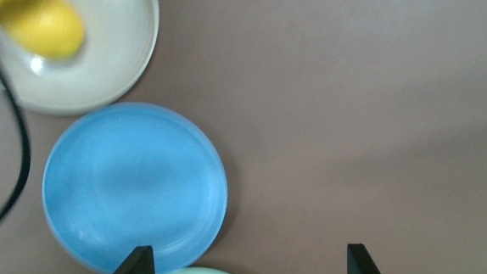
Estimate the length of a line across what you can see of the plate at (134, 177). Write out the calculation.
Physical size ≈ 18.6 cm
Edge pixels: (42, 189), (226, 186)
Size in pixels = √((226 - 42)² + (189 - 186)²) = 184 px
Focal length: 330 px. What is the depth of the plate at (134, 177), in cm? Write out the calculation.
Distance = focal length · physical size / size in pixels = 330 · 18.6 / 184 = 33.4 cm
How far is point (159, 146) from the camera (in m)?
0.356
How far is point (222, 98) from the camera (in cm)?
36.8
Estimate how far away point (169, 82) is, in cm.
36.2
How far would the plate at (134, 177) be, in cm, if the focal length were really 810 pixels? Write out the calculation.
Distance = focal length · physical size / size in pixels = 810 · 18.6 / 184 = 81.9 cm
